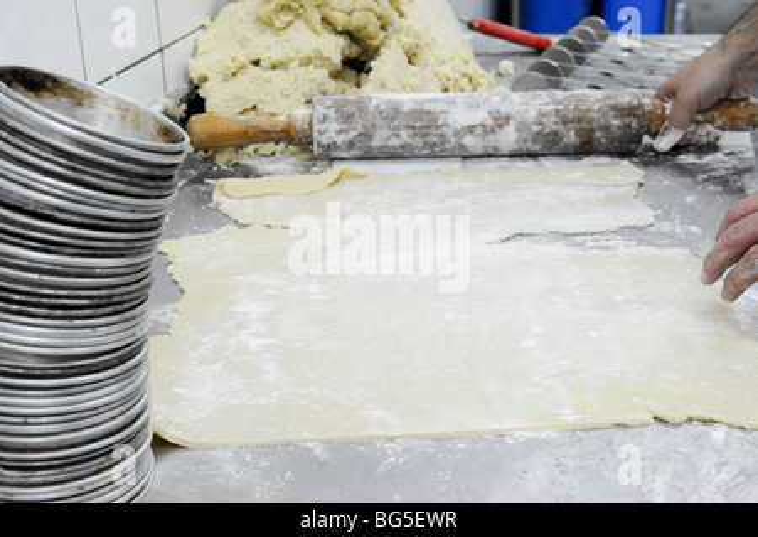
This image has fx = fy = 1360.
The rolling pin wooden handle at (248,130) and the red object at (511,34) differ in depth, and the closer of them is the rolling pin wooden handle.
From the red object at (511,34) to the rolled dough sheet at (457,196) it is 2.2 ft.
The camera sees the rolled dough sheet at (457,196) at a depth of 4.8 ft.
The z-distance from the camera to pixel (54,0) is 4.4 ft.
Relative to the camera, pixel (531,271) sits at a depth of 4.3 ft.
